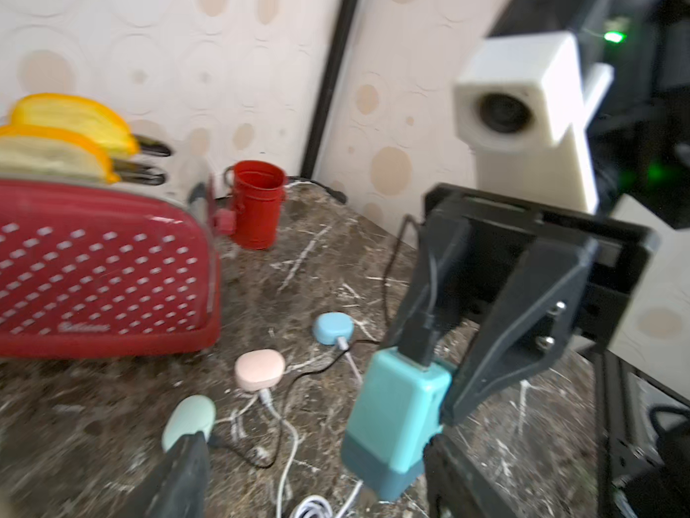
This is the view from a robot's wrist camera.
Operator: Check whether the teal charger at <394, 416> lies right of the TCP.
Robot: Yes.
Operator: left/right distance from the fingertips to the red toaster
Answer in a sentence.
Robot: In the left-right direction, the red toaster is displaced from the claw by 22.8 cm left.
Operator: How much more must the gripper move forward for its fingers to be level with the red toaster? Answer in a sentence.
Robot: Projected onto the approach axis, the distance from the fingertips to the red toaster comes to 20.5 cm.
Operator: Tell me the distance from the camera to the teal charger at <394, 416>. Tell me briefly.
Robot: The depth of the teal charger at <394, 416> is 12.1 cm.
